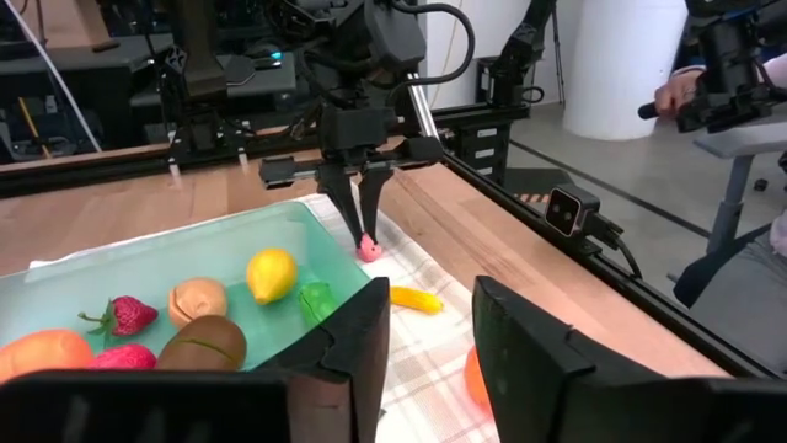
Check: the strawberry at column 127, row 318 lies to the left of the end effector? Answer yes or no.
Yes

Looking at the wrist feed, should the fingers be moved up or down to point at the strawberry at column 127, row 318?
Down

How far must the end effector move forward until its tips are level with the strawberry at column 127, row 318?
17.2 centimetres

